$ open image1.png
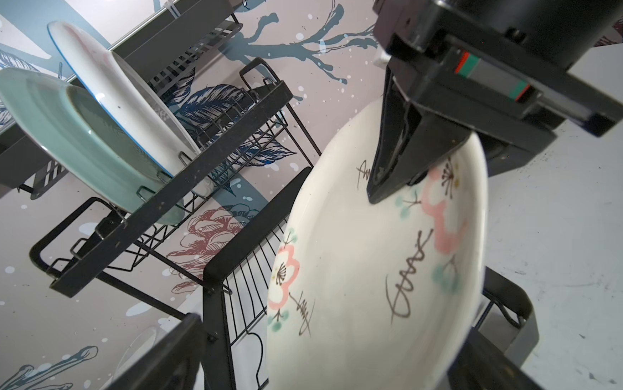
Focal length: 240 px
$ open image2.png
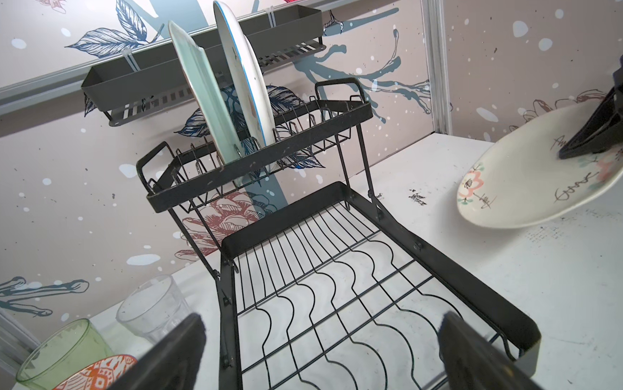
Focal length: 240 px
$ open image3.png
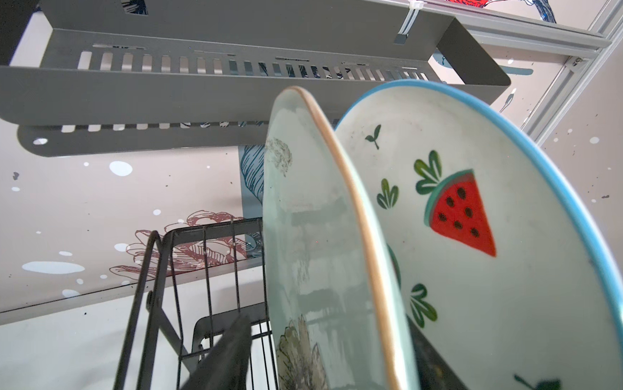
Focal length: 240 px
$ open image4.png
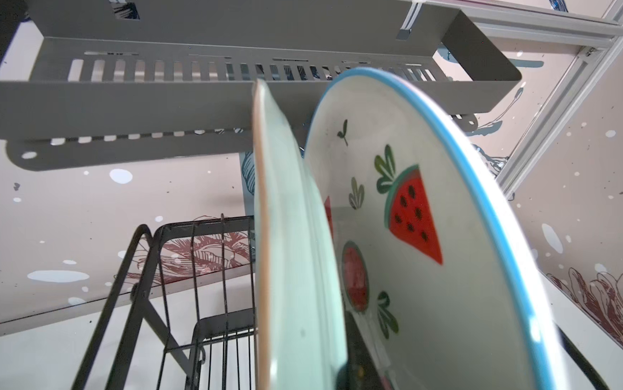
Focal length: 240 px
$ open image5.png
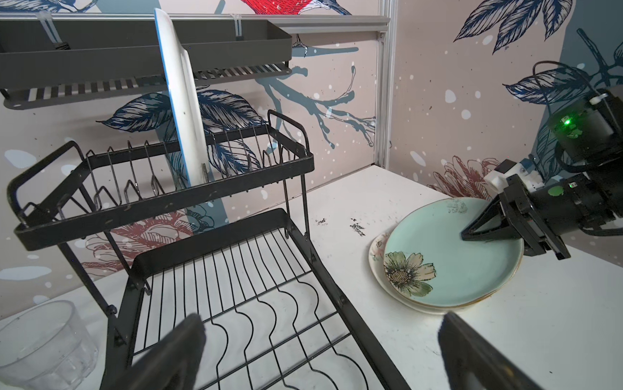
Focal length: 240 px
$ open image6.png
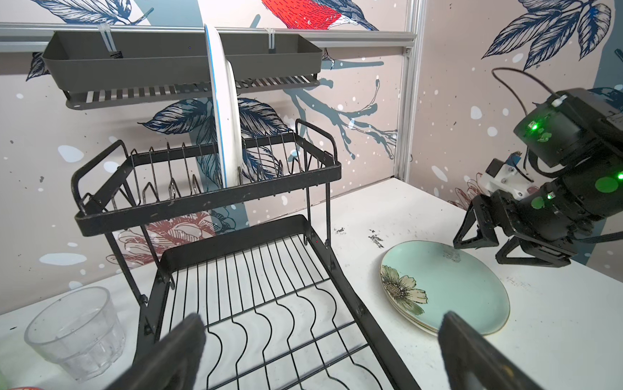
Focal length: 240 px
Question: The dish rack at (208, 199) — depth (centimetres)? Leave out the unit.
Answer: 24.6

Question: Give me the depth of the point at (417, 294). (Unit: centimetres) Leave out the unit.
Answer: 41.0

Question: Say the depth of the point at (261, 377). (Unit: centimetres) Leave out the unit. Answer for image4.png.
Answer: 5.7

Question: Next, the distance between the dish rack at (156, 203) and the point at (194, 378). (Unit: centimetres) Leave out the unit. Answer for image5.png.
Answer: 17.5

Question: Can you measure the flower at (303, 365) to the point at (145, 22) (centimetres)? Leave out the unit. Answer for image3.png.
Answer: 28.0

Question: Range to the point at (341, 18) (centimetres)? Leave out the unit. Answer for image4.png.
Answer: 24.0

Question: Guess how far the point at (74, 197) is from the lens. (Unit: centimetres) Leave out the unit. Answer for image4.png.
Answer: 32.5

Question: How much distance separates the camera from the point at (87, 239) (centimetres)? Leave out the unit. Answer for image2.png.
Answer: 54.6

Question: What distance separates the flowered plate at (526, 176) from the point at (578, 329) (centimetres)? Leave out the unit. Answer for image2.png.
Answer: 16.7

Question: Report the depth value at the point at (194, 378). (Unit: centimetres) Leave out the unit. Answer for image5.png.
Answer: 9.3

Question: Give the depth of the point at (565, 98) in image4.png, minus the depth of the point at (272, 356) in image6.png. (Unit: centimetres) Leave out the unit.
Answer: 12.8

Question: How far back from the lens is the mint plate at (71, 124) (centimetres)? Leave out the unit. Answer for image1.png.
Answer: 20.5

